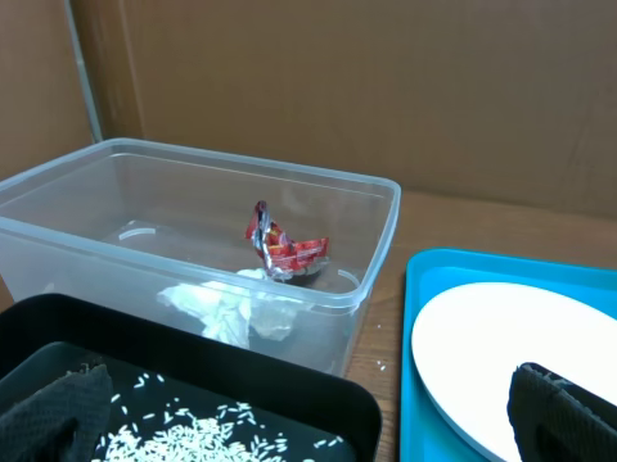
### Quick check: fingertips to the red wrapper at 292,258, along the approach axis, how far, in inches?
9 inches

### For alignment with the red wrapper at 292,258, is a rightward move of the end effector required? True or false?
False

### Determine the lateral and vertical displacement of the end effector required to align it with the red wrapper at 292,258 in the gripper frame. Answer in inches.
1 inch left, then 4 inches down

